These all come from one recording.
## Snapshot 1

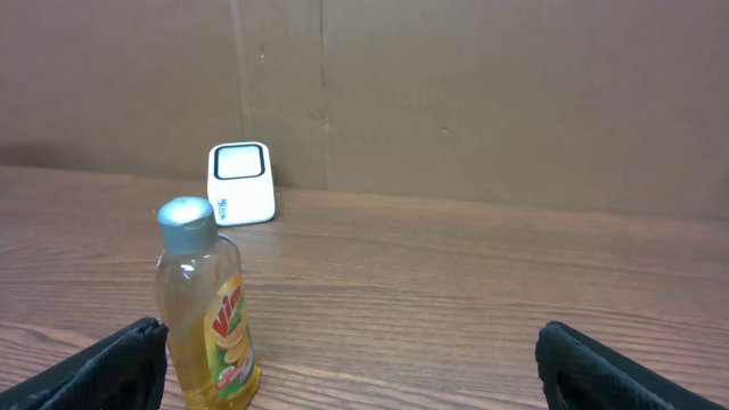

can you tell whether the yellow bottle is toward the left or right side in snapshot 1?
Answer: Left
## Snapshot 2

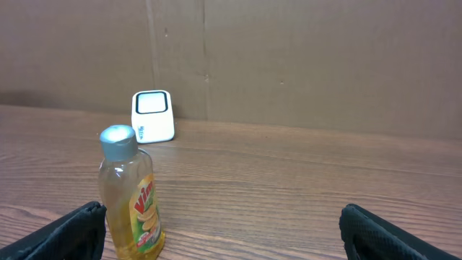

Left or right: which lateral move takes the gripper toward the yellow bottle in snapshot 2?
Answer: Left
